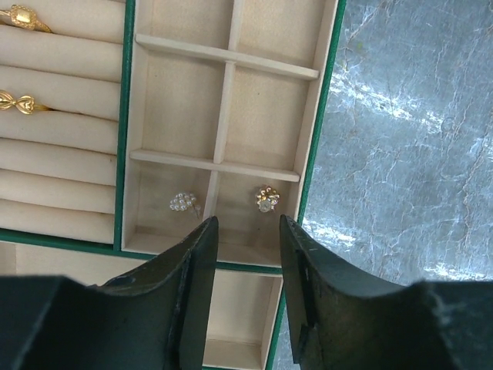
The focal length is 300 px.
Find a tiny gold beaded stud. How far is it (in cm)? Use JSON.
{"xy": [267, 196], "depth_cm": 15.8}
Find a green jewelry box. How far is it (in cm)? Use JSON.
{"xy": [226, 77], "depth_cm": 13.8}
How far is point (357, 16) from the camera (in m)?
0.146
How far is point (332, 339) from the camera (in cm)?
5.9
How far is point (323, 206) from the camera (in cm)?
17.0
